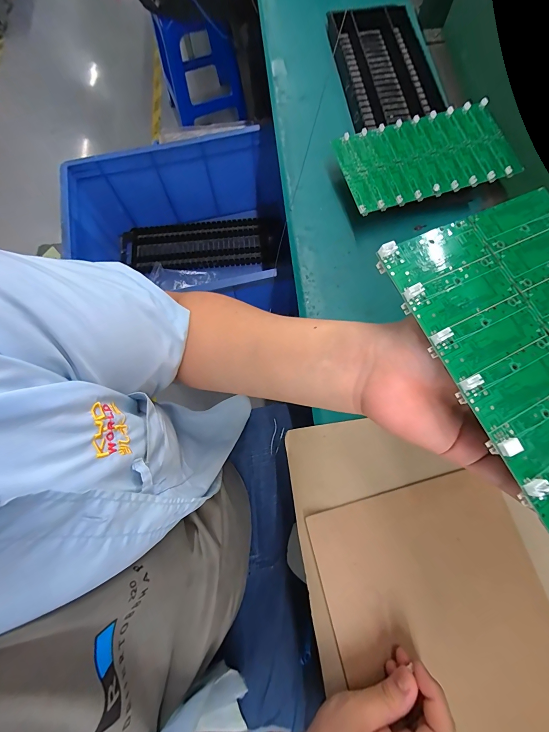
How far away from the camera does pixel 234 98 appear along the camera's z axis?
1354 mm

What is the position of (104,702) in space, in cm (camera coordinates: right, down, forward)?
(-9.7, 19.2, 17.2)

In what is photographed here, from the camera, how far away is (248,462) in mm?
507

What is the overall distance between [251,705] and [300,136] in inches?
33.60

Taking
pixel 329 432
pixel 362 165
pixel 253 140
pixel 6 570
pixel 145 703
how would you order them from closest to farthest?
pixel 6 570
pixel 145 703
pixel 329 432
pixel 362 165
pixel 253 140

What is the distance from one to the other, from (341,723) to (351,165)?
2.053ft

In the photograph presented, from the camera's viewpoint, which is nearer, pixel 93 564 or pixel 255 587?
pixel 93 564

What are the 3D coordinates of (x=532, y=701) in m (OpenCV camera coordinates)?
(0.252, 0.328, 0.295)

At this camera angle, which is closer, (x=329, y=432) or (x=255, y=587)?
(x=329, y=432)

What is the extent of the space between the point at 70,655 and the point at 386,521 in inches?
11.87

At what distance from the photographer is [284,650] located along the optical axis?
1.492 ft

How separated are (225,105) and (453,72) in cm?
116.3

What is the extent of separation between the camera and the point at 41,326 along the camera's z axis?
166mm

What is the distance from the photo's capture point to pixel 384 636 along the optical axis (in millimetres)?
312

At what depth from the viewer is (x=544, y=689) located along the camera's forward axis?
299 mm

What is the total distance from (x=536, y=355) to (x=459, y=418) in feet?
0.17

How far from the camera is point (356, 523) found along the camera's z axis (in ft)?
1.13

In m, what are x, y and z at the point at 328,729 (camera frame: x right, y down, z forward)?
(0.047, 0.315, 0.262)

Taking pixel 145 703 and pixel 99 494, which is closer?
pixel 99 494

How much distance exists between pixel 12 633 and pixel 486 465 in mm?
251

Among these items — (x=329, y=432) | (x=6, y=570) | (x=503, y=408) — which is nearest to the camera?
(x=6, y=570)

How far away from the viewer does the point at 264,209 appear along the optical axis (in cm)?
90.4

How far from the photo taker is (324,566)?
0.34 meters
